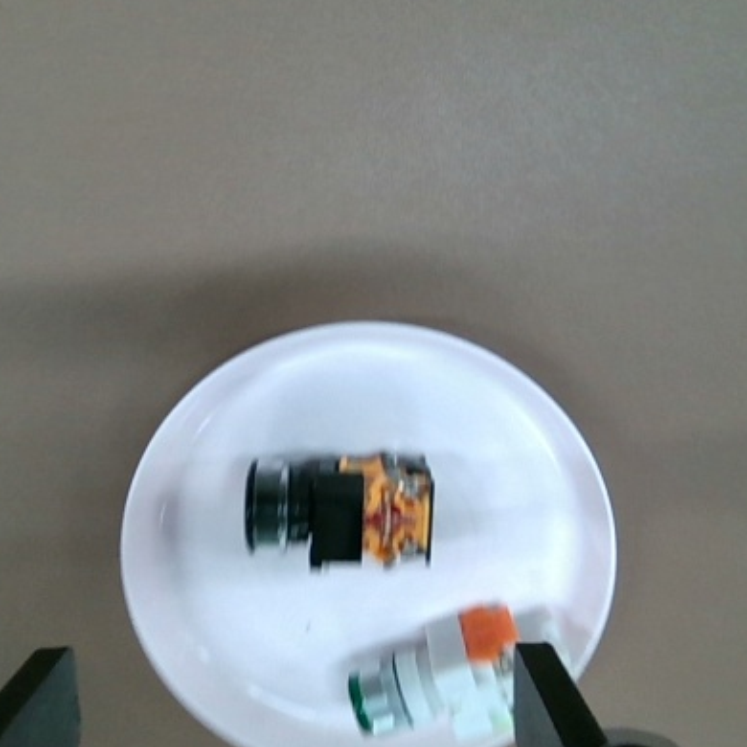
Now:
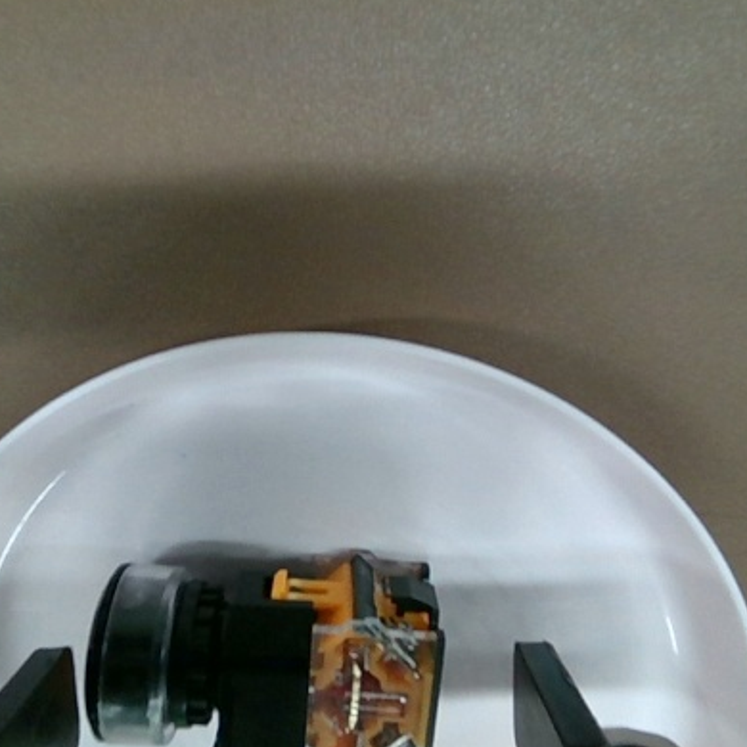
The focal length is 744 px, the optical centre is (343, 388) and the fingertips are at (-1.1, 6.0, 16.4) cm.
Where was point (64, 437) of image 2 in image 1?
[218, 391]
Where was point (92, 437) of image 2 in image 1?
[230, 393]
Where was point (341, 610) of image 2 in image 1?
[378, 473]
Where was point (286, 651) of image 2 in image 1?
[349, 493]
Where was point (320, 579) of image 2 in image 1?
[365, 461]
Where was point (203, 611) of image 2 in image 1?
[304, 480]
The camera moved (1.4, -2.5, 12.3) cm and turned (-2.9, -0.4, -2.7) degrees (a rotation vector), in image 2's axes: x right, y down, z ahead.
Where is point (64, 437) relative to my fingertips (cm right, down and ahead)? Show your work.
Same point in image 1: (218, 391)
Lens distortion: small
Without the rotation = (218, 391) rotated by (2.9, 0.4, 2.7) degrees = (224, 348)
Parallax in x = 224 − 64 = 160 px
Pixels from centre = 224 − 343 = -119 px
Depth = (focal length × move right − pixels from centre × move ahead) / parallax = (744 × 1.4 − (-119) × 12.3) / 160 = (1041.6 − (-1463.7)) / 160 = 2505.3 / 160 = 15.7 cm
Right of the camera = (x − centre x) × depth / focal length = (64 − 343) × 15.7 / 744 = -5.9 cm
Down from the camera = (y − centre y) × depth / focal length = (437 − 388) × 15.7 / 744 = 1.0 cm
Offset = (right, down, depth) − fingertips = (-5.9, 1.0, 15.7) − (-1.1, 6.0, 16.4) = (-4.8, -5.0, -0.7) cm
Between the fingers? no
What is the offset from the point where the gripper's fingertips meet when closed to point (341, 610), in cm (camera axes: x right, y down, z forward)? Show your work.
Same point in image 1: (378, 473)
Lens distortion: small
Without the rotation = (378, 473) rotated by (2.9, 0.4, 2.7) degrees = (380, 437)
Parallax in y = 437 − 610 = -173 px
Pixels from centre = 437 − 388 = 49 px
Depth = (focal length × move down − pixels from centre × move ahead) / parallax = (744 × (-2.5) − 49 × 12.3) / (-173) = (-1860 − 602.7) / (-173) = -2462.7 / (-173) = 14.2 cm
Right of the camera = (x − centre x) × depth / focal length = (341 − 343) × 14.2 / 744 = 0.0 cm
Down from the camera = (y − centre y) × depth / focal length = (610 − 388) × 14.2 / 744 = 4.2 cm
Offset = (right, down, depth) − fingertips = (0.0, 4.2, 14.2) − (-1.1, 6.0, 16.4) = (1.1, -1.8, -2.2) cm
Between the fingers? no
